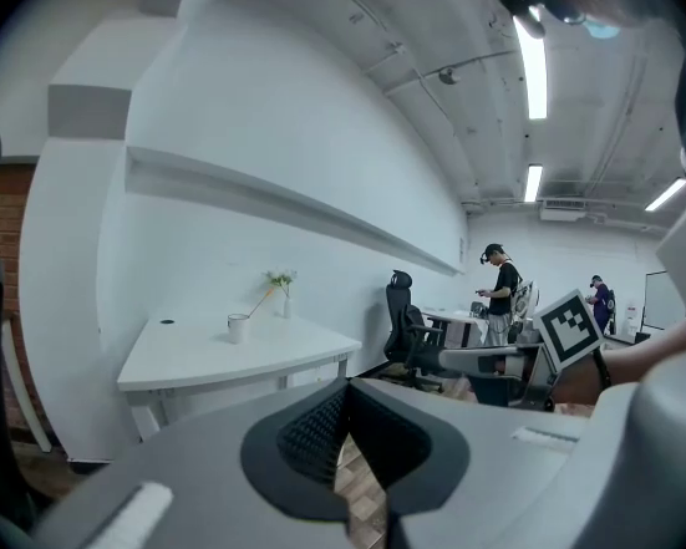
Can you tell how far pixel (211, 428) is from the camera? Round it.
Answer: 2 in
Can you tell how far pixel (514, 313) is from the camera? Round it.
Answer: 59 in
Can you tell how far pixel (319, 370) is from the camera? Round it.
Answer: 55 in
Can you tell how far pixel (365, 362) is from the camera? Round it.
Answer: 71 in
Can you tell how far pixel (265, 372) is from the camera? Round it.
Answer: 19 in
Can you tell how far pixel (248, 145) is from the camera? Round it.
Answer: 32 in
